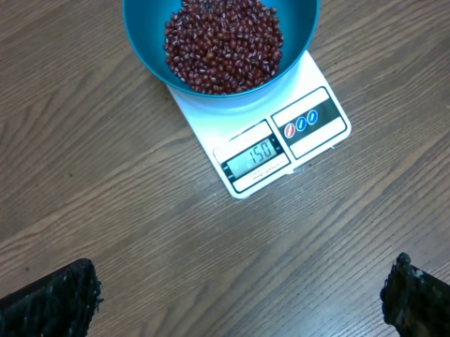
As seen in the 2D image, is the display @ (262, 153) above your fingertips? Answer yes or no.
Yes
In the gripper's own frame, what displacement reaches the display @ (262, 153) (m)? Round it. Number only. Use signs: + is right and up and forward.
[0.02, -0.06, 0.24]
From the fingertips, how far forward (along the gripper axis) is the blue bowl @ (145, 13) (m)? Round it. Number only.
0.25
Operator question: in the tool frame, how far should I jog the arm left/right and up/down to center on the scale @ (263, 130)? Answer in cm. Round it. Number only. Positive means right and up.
[2, -4]
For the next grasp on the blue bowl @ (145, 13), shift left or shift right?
left
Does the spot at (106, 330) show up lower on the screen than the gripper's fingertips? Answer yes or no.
Yes
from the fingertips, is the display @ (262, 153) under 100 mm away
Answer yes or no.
No
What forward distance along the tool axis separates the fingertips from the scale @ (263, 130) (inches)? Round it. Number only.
10
